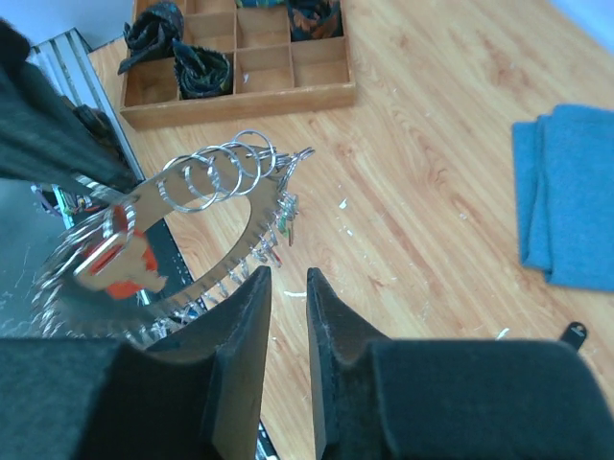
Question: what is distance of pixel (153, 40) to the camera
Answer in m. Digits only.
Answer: 0.555

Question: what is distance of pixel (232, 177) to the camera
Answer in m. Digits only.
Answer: 0.155

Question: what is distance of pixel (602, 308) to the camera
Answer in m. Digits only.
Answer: 0.444

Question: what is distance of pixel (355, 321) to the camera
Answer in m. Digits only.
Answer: 0.090

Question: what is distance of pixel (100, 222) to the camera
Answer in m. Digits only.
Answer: 0.135

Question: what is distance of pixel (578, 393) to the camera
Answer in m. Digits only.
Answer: 0.031

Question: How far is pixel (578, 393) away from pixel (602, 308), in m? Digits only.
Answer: 0.539

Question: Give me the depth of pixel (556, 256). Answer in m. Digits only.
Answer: 0.446

